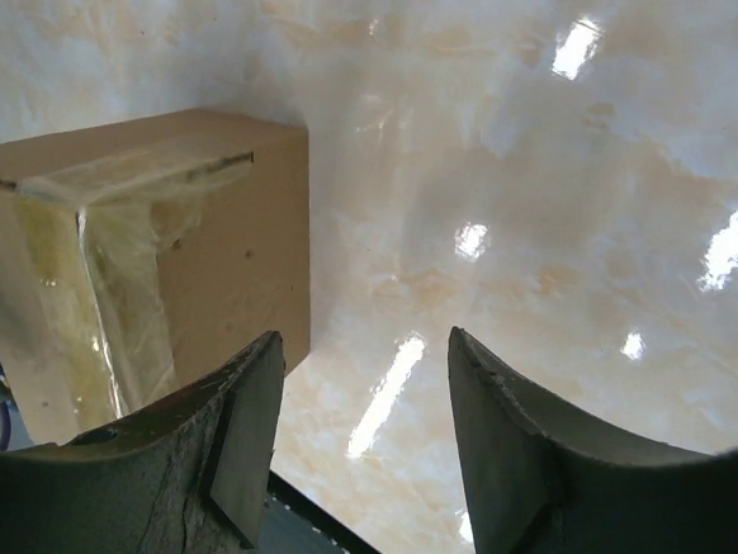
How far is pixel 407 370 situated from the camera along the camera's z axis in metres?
0.226

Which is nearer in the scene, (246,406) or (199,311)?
(246,406)

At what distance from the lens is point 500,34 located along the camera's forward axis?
0.152 metres

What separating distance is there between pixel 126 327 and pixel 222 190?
0.166 feet

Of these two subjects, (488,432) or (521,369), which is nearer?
(488,432)

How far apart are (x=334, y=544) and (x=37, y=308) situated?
0.789 feet

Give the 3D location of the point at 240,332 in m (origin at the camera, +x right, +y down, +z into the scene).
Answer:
(-0.048, 0.021, 0.188)

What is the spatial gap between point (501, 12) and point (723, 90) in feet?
0.217

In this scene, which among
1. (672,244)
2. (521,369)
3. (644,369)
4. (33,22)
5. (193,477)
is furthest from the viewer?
(33,22)

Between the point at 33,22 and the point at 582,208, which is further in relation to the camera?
the point at 33,22

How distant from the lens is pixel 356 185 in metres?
0.198

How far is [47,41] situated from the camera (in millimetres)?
246

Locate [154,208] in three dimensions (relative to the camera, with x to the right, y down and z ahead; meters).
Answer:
(-0.058, -0.019, 0.135)

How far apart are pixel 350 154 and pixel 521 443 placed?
14.3 centimetres

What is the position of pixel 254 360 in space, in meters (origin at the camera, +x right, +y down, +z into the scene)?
(-0.026, 0.019, 0.115)

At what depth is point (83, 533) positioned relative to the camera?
0.173ft

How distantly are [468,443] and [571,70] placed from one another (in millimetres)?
112

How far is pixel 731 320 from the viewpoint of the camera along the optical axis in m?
0.154

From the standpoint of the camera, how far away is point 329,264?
0.726 ft

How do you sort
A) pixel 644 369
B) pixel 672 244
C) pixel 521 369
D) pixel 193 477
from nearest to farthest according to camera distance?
pixel 193 477, pixel 672 244, pixel 644 369, pixel 521 369

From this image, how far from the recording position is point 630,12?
134 millimetres

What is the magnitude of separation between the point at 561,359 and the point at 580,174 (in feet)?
0.234

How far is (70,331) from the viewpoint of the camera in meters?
0.140
